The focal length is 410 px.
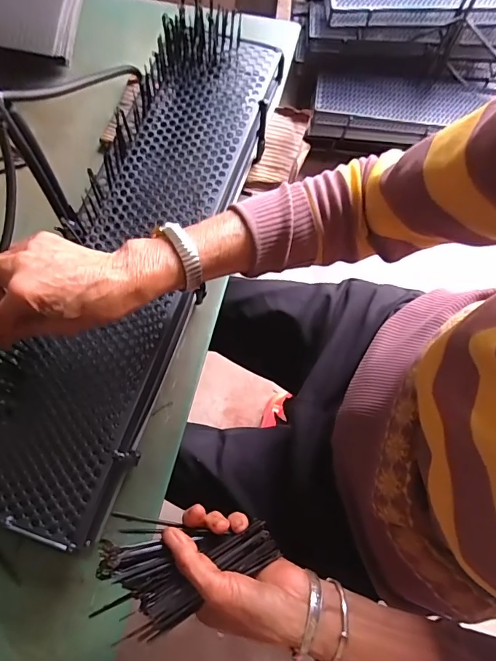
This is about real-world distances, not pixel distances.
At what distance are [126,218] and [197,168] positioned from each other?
3.85 inches

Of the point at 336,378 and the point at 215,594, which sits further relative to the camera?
the point at 336,378

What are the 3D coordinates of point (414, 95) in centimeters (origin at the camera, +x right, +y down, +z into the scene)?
(43.3, -60.7, 126.3)

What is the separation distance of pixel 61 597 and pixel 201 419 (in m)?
0.67

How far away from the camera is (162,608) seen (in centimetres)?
28.5

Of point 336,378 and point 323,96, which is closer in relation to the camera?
point 336,378

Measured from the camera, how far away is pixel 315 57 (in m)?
1.28

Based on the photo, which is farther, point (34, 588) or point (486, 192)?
point (34, 588)

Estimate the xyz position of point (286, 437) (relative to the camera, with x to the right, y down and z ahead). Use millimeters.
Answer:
(49, 151, 557)

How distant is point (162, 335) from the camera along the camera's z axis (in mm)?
403

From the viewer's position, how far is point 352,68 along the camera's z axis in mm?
1322

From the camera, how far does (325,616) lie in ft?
0.92

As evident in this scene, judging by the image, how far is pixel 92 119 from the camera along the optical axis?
0.61 m

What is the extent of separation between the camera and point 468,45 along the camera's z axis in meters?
1.25

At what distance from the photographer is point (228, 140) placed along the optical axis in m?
0.51

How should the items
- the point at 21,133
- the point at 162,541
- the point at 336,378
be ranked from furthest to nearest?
the point at 336,378 → the point at 21,133 → the point at 162,541

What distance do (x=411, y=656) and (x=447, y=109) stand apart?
1334 mm

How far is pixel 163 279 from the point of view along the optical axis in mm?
338

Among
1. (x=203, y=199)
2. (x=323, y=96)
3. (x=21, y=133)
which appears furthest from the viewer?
(x=323, y=96)

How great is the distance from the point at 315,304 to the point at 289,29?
0.46m

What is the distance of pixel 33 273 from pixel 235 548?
0.27 m

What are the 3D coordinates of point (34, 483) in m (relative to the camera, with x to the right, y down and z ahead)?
(-0.197, 0.142, 0.346)

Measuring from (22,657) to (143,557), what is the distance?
0.670ft
